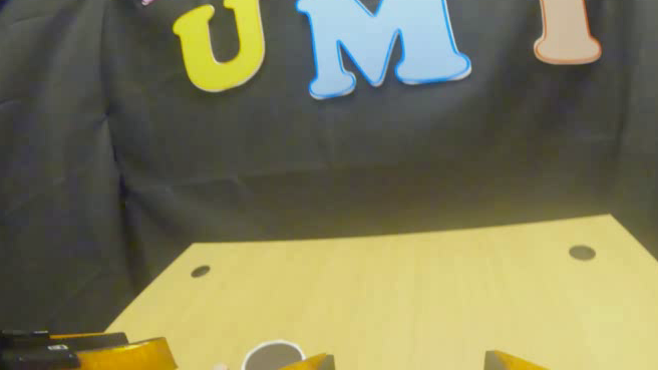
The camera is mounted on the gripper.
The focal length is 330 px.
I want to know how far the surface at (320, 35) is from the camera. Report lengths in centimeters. ~61.8 centimeters
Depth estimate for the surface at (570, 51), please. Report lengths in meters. ~0.449 meters
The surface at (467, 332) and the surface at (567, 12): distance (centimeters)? ~65.3 centimeters
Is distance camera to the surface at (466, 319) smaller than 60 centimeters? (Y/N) Y
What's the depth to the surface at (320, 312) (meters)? ~0.497 meters
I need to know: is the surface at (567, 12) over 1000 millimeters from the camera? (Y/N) N
